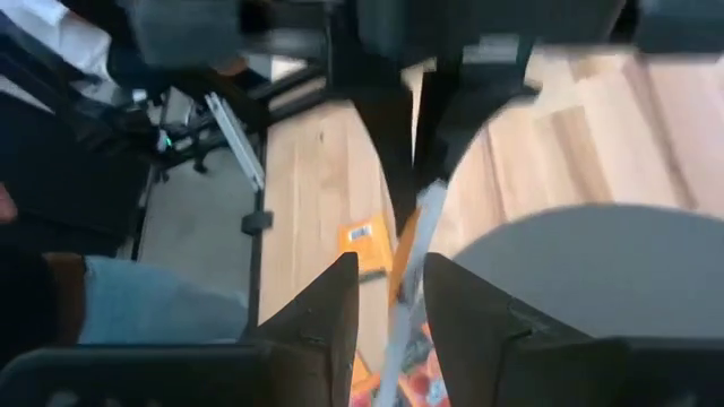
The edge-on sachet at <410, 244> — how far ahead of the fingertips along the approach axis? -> 0.038 meters
